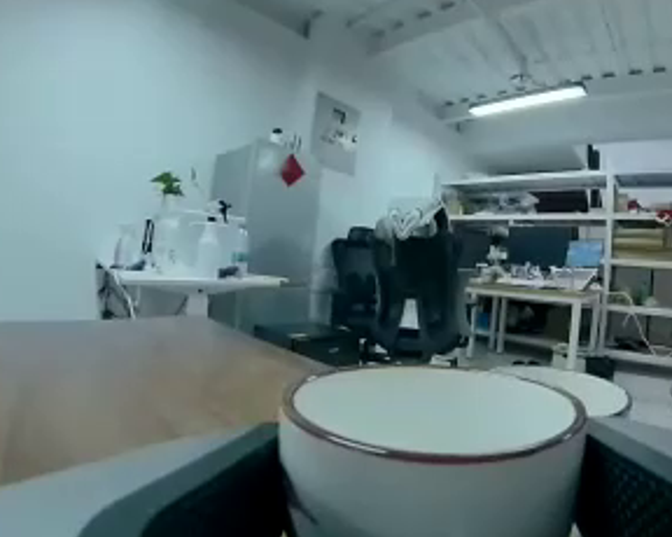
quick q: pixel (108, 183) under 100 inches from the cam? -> yes
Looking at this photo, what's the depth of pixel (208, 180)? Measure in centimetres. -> 238.3 centimetres from the camera.
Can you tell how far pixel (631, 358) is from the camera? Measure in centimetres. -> 223.4 centimetres or so.
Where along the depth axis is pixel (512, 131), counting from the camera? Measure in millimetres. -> Depth: 3741 millimetres.
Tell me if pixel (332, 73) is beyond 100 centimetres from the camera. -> yes
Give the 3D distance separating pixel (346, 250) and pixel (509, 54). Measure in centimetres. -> Straight line: 226.0 centimetres.
